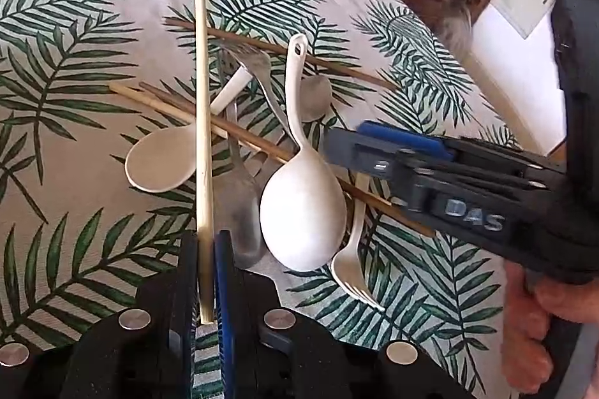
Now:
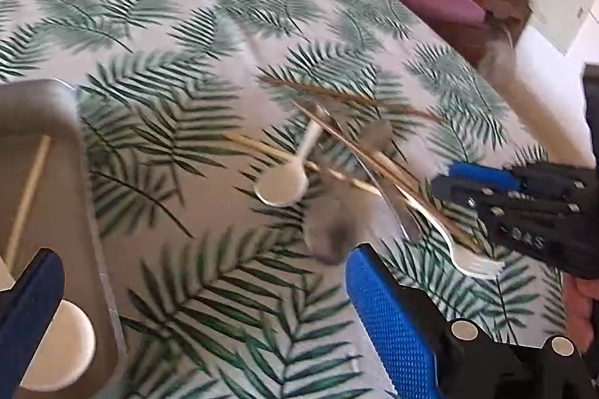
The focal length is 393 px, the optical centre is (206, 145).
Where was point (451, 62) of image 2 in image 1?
[409, 24]
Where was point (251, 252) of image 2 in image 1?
[122, 245]
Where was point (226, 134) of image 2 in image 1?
[112, 86]
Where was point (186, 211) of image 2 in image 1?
[43, 186]
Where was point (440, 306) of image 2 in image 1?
[382, 326]
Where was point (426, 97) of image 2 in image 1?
[377, 58]
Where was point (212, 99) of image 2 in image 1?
[103, 41]
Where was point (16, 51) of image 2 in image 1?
out of view
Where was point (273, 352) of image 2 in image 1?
hidden
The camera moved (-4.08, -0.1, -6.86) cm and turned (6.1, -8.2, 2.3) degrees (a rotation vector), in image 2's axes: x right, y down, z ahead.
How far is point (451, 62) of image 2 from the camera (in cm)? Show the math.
Match in image 1: (409, 24)
Lens distortion: too large to triangulate
Estimated depth ~ 47.9 cm
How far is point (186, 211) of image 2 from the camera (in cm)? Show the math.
Match in image 1: (43, 186)
Lens distortion: too large to triangulate
Estimated depth ~ 26.1 cm
